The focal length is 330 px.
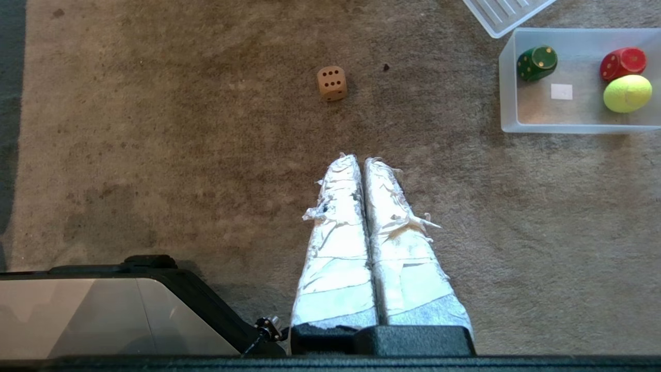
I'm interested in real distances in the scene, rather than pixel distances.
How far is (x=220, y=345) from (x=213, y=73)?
0.525 metres

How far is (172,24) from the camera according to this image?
0.697m

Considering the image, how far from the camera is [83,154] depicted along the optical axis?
676 millimetres

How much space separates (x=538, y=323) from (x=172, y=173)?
76.6 centimetres

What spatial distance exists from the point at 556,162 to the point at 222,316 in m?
0.654

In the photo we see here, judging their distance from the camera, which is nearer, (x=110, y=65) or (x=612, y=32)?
(x=612, y=32)

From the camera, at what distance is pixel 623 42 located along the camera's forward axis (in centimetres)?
62.1

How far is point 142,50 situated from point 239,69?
0.214 metres

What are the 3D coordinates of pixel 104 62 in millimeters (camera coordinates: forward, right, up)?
(694, -479, 268)

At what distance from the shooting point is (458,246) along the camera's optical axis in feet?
2.080

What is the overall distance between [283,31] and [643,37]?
2.227ft

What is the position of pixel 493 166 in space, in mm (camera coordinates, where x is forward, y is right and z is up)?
(645, 313, 46)

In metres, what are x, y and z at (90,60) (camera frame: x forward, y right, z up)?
(0.696, -0.510, 0.274)

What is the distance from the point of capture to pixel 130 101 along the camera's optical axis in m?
0.683

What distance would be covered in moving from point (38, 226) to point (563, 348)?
3.422 feet

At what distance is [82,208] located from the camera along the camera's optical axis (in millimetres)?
665

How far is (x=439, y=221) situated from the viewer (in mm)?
639

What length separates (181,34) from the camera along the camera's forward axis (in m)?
0.694

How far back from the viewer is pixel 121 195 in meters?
0.665
